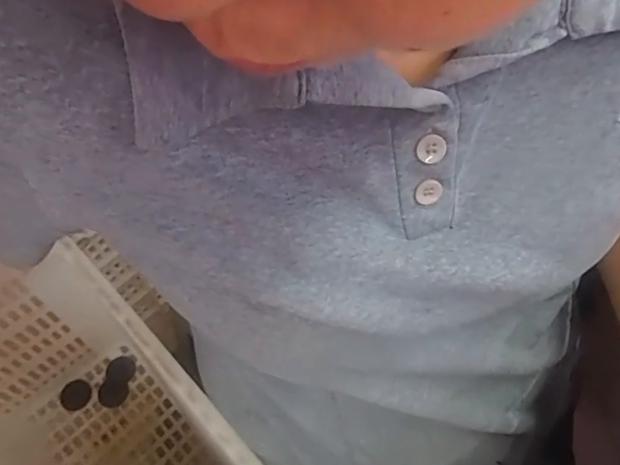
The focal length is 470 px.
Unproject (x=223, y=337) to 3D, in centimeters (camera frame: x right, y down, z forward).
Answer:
(-4.4, 5.3, 24.0)

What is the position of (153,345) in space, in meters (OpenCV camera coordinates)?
(-0.149, 0.108, 0.450)

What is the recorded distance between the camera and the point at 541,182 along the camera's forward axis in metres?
0.23

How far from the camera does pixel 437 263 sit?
22.5 cm

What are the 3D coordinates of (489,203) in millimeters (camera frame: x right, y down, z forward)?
(88, -14, 230)

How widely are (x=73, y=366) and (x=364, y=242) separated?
0.64 meters

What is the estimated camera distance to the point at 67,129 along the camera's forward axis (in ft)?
0.59

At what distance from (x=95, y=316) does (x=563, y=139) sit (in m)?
0.62

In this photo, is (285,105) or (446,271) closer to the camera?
(285,105)

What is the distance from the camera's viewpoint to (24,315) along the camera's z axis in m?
0.57

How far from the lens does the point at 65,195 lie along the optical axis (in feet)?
0.67

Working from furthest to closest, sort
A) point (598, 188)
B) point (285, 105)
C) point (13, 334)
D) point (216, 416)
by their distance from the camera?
point (13, 334)
point (216, 416)
point (598, 188)
point (285, 105)

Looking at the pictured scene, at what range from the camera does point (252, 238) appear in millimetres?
203

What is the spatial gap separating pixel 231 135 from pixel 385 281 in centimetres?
9.5

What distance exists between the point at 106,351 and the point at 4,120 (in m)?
0.62

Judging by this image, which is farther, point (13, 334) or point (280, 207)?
point (13, 334)

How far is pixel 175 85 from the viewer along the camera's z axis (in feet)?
0.54

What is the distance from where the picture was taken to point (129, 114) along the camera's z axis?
6.88 inches

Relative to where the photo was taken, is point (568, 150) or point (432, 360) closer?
point (568, 150)

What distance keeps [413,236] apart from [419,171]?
0.03 m

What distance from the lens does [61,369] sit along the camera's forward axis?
68.8cm

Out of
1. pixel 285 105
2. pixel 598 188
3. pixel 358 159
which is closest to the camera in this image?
pixel 285 105

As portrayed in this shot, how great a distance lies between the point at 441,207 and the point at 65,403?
2.247 feet
